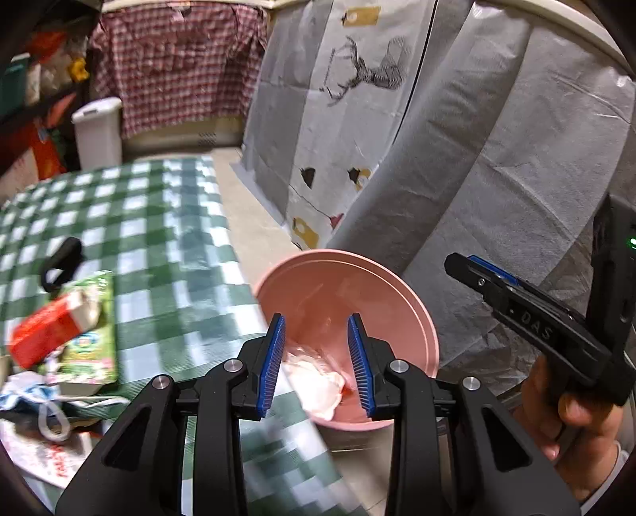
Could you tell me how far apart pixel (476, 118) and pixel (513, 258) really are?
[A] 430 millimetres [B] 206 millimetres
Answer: B
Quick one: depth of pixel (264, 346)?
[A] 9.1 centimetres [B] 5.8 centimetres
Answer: A
